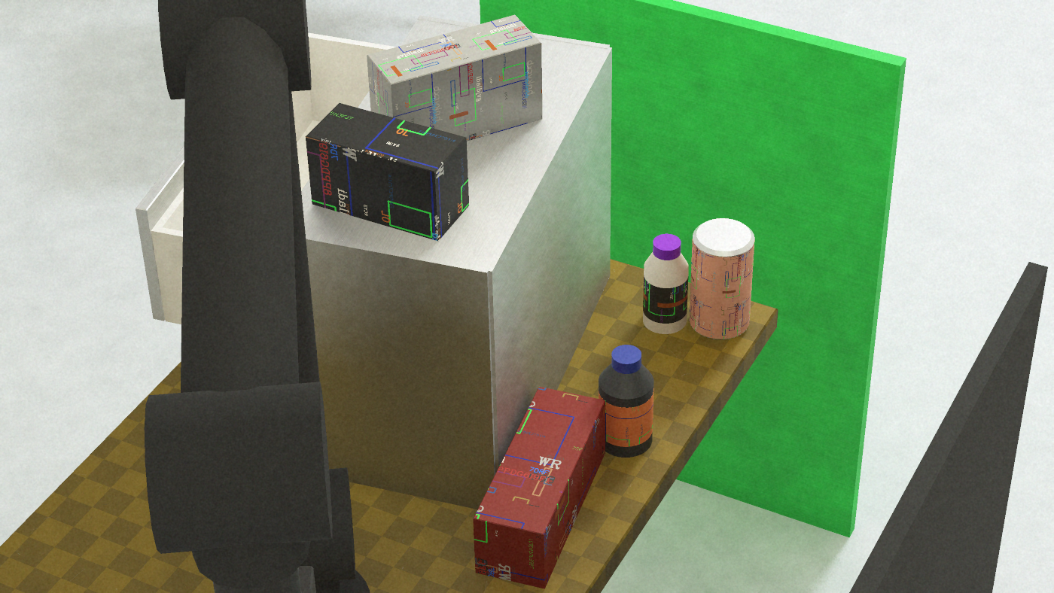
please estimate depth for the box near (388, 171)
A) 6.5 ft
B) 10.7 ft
A
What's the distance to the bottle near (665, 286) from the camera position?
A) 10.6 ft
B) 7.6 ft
B
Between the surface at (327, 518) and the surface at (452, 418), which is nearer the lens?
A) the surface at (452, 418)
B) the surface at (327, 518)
B
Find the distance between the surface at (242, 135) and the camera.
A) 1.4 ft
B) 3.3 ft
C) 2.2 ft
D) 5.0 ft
D
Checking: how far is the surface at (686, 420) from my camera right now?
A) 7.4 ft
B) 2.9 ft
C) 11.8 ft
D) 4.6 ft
A
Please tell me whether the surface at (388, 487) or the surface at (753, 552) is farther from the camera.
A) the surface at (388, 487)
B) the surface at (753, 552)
B
